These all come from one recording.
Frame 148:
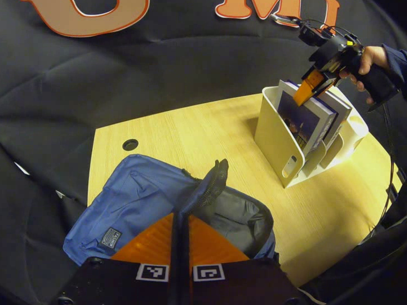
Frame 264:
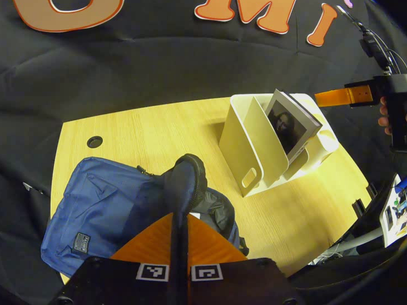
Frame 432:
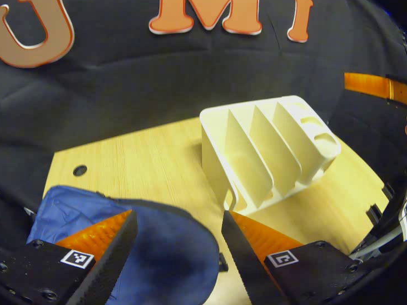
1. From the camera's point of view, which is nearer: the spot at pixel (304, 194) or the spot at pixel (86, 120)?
The spot at pixel (304, 194).
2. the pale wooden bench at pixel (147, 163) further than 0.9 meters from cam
No.
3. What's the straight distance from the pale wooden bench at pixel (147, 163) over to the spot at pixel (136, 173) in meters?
0.057 meters.
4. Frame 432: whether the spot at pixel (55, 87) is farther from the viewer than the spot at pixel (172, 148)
No.
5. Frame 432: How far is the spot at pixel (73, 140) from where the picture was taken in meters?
0.571 meters.
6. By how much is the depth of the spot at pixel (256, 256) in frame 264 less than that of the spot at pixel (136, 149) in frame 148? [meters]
0.186 meters.
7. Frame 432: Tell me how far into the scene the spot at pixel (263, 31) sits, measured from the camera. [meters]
0.466 meters.
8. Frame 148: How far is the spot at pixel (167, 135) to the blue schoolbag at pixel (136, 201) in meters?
0.334 meters.
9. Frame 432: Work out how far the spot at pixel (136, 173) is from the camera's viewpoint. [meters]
0.530 meters.
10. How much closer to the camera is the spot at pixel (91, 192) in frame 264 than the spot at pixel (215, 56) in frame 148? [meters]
0.206 meters.
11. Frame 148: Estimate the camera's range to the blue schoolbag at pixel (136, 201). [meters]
0.333 meters.
